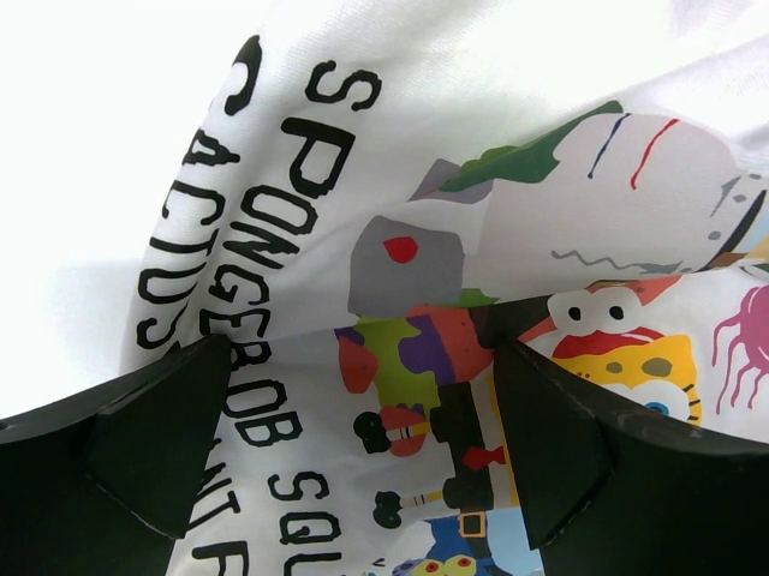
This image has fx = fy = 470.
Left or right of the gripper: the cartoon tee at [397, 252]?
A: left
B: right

B

